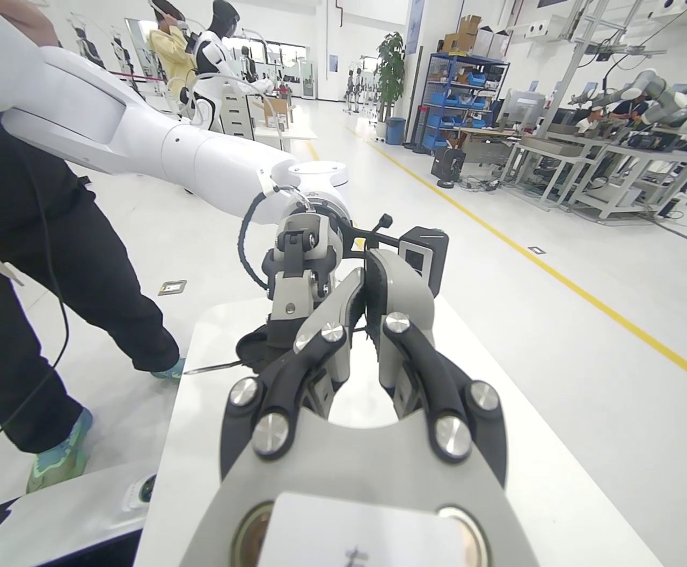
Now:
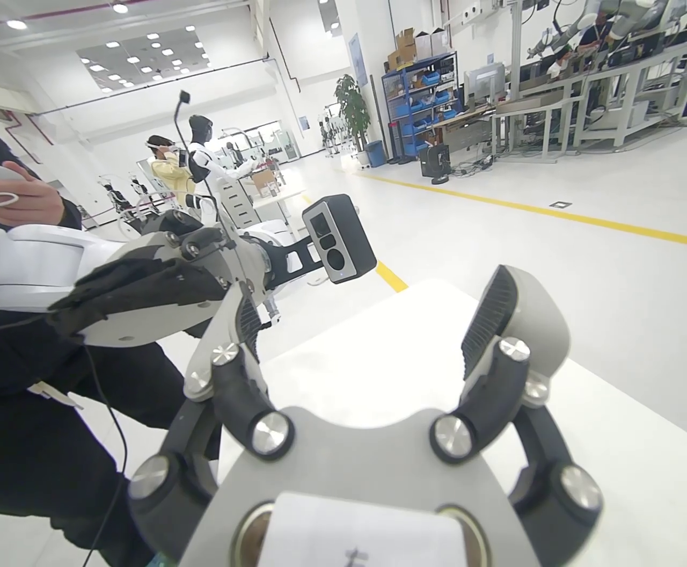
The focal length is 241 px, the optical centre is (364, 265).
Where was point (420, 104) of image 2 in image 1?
[456, 101]
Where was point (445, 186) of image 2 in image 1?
[448, 192]
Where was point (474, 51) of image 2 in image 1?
[523, 71]
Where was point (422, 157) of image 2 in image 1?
[438, 154]
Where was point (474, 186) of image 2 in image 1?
[472, 202]
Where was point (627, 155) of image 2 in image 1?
[604, 230]
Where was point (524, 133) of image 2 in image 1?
[533, 172]
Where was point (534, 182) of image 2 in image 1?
[523, 221]
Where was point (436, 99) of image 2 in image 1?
[473, 102]
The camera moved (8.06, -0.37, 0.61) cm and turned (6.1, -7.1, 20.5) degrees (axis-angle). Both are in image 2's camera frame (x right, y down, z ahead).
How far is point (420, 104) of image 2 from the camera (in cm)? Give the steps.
Match in image 1: (456, 101)
Lens distortion: small
Without the rotation = (456, 101) rotated by (-6.1, 7.1, -20.5) degrees = (425, 105)
Parallax in x = 425 - 420 = 5 px, too small to triangulate
Depth by eye ≈ 448.4 cm
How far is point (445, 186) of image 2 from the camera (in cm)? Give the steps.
Match in image 1: (448, 192)
Lens distortion: small
Without the rotation = (448, 192) rotated by (-6.1, 7.1, -20.5) degrees = (452, 186)
Parallax in x = 452 - 445 = 7 px, too small to triangulate
Depth by eye ≈ 328.5 cm
